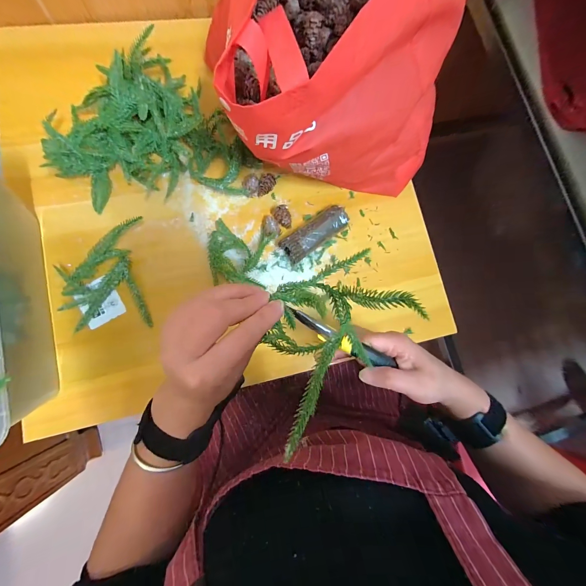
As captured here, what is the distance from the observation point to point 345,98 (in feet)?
0.918

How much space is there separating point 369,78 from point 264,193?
0.623 feet

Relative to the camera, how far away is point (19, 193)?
1.207 feet

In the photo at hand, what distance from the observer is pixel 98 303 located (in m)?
0.357

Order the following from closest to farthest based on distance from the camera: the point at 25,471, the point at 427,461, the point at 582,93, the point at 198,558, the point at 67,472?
1. the point at 198,558
2. the point at 427,461
3. the point at 582,93
4. the point at 25,471
5. the point at 67,472

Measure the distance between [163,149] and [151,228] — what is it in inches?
4.41

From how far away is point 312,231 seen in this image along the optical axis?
39.1 cm

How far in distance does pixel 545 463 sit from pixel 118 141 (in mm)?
628

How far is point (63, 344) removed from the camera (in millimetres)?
349

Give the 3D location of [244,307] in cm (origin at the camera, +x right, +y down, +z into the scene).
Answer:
(-3.4, 1.0, 18.8)

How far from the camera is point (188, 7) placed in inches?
17.64

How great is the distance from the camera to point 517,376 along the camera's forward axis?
101.6cm

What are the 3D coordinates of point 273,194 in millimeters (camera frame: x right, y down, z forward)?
(-30, -151, 415)

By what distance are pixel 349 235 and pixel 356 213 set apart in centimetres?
4.1

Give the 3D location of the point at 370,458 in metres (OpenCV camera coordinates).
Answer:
(0.065, 0.139, 0.227)

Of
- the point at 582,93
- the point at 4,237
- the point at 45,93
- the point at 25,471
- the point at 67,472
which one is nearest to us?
the point at 4,237

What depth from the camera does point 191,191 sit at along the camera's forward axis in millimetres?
402

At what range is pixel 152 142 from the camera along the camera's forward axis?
1.235 feet

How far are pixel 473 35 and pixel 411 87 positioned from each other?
40.4 cm

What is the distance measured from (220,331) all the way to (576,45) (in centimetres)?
75.7

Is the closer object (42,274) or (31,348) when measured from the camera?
(31,348)

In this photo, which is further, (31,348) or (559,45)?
(559,45)

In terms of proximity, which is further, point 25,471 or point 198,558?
point 25,471
